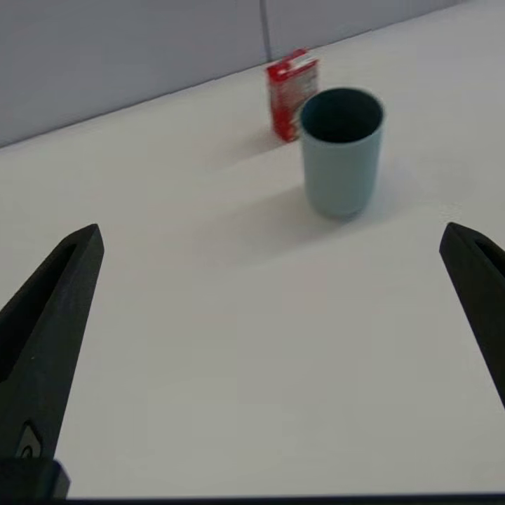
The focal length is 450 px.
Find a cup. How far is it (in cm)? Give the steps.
Position in the image: (341, 114)
Edge pixels: (327, 216), (346, 88)
Size in the image = sqrt((346 - 327)^2 + (216 - 88)^2) = 129 px
Real size ≈ 11.6 cm
Depth = focal length * real size / size in the image = 450 * 11.6 / 129 = 40.5 cm
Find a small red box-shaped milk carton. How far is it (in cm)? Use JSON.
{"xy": [291, 72], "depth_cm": 44.3}
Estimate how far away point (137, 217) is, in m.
0.490
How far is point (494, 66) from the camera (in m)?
0.521
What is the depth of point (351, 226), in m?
0.436
